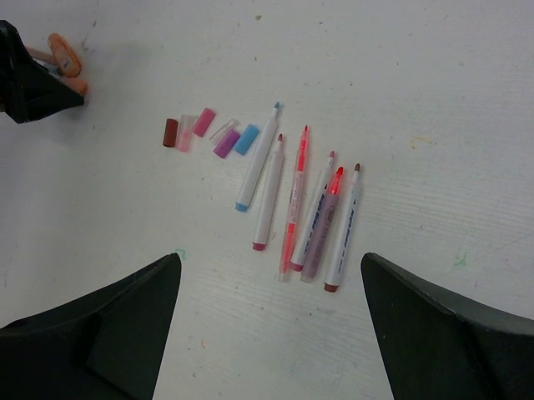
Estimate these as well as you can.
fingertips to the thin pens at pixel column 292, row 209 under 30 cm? yep
